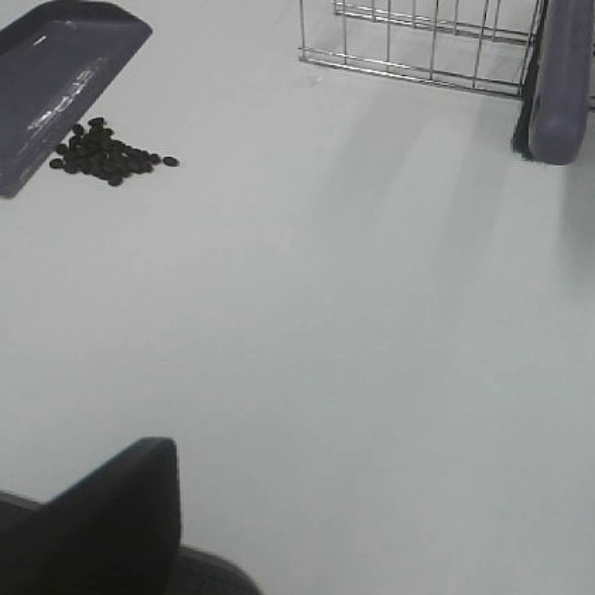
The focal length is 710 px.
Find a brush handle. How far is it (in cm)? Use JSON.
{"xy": [567, 41], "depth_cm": 40.1}
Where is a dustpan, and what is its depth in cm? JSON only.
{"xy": [30, 81], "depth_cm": 56.2}
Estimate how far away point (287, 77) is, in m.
0.583
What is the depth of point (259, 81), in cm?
57.7
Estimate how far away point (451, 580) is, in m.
0.339
